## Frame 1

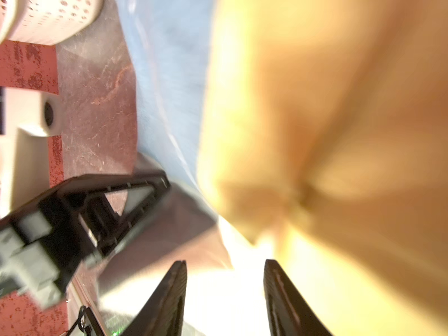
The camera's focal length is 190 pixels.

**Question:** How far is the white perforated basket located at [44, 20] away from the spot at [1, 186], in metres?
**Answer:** 0.227 m.

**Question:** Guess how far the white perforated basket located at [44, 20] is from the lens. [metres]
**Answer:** 0.239 m.

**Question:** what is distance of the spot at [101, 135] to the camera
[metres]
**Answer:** 0.303 m.

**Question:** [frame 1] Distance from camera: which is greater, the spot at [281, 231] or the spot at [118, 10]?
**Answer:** The spot at [118, 10].

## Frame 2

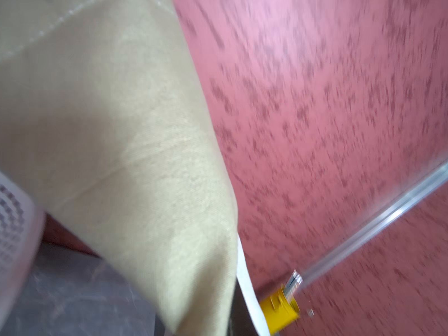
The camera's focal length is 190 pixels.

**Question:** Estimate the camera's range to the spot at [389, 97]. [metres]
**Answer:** 0.401 m.

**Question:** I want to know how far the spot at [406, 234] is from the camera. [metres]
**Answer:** 0.693 m.

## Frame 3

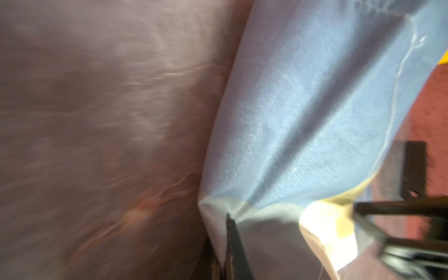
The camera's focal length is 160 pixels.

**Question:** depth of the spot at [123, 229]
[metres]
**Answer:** 0.074 m.

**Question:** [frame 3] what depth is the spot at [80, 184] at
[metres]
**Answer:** 0.065 m.

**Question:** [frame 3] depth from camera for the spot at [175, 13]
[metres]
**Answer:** 0.085 m.

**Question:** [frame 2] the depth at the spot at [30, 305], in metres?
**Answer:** 0.228 m.

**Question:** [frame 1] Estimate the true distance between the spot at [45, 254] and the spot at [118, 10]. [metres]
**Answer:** 0.258 m.

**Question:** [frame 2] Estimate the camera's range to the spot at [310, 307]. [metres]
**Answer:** 0.737 m.

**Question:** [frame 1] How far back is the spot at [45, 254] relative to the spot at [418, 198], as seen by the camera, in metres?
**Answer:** 0.046 m.

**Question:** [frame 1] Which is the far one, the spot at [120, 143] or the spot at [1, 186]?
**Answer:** The spot at [120, 143].

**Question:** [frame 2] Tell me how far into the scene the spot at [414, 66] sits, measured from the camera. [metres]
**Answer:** 0.376 m.

